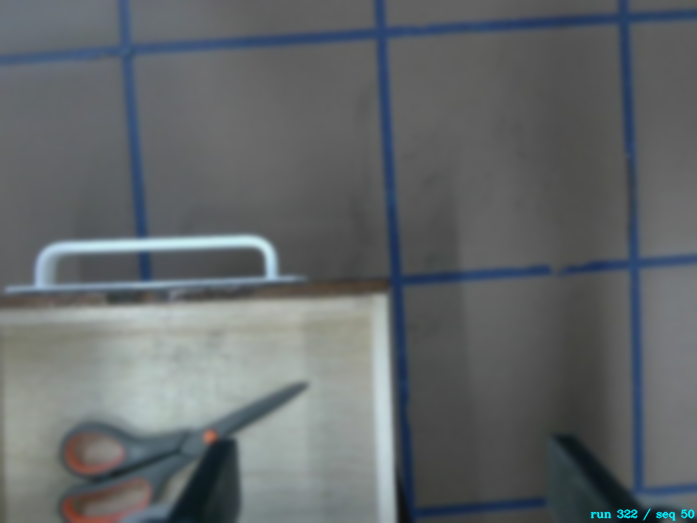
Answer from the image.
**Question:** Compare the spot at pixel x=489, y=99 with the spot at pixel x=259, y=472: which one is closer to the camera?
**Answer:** spot at pixel x=259, y=472

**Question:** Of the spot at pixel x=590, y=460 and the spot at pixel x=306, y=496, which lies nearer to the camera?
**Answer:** spot at pixel x=590, y=460

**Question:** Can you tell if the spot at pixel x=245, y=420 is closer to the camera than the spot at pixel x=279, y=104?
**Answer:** Yes.

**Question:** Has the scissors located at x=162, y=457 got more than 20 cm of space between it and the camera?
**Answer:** Yes.

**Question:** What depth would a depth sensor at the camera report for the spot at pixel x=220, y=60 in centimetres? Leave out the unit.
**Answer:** 48.2

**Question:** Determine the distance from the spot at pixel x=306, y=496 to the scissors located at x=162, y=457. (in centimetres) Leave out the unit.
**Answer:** 11.2

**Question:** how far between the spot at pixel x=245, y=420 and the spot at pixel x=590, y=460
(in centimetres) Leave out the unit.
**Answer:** 30.0

